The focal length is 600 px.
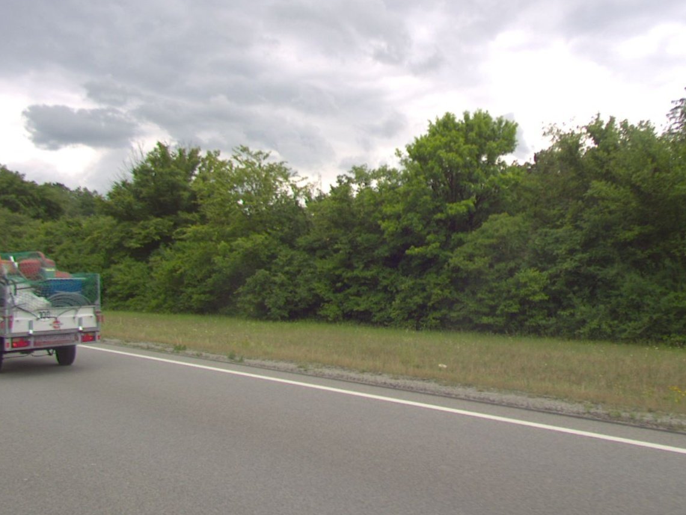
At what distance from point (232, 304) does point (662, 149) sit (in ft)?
75.4

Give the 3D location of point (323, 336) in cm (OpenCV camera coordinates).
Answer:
(-67, 269, 2136)

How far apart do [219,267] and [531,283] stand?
675 inches

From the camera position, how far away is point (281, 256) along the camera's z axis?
28714mm

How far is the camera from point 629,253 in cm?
1886

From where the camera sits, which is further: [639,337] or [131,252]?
[131,252]

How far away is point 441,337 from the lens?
2004 centimetres

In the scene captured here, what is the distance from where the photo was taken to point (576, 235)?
1958 centimetres

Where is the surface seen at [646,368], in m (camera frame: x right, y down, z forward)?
(6.45, 2.29, 12.10)

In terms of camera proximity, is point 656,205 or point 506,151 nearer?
point 656,205

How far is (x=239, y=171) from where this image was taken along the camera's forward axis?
108 ft

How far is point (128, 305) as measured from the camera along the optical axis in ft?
28.5

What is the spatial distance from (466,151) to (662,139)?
7.19 meters

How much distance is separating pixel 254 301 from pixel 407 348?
46.3 ft

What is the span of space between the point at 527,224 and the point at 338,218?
29.2ft

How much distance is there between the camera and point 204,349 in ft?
43.8

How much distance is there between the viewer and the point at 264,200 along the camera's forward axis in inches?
1251

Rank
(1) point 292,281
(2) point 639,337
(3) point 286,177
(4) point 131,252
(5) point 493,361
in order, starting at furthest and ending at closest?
1. (4) point 131,252
2. (3) point 286,177
3. (1) point 292,281
4. (2) point 639,337
5. (5) point 493,361

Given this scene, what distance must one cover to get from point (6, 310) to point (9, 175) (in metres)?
75.3

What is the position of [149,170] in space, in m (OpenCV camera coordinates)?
(-12.43, -5.45, 40.72)

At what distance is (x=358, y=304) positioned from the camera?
1020 inches

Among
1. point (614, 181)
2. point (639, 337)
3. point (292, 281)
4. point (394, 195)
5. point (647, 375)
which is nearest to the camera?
point (647, 375)

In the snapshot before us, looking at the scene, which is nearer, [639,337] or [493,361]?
[493,361]
